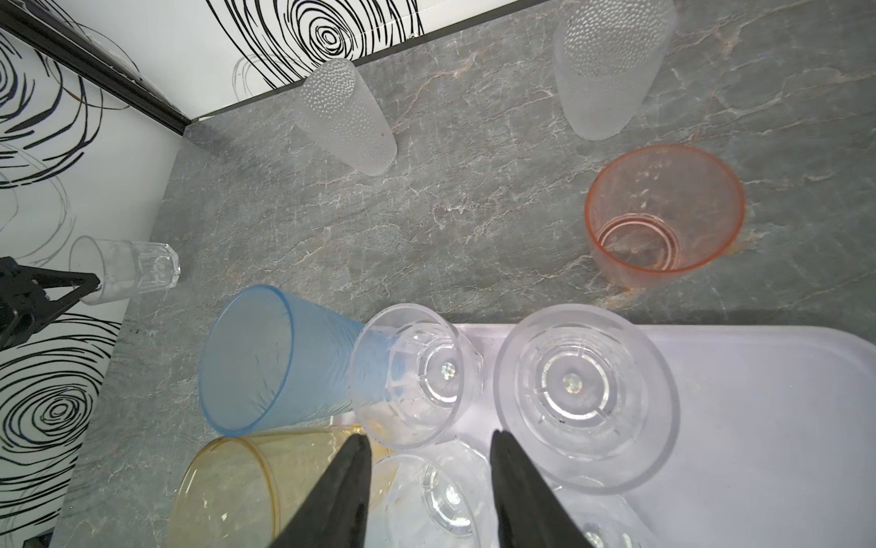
claw tip to the tray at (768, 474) distance (centimetres): 23
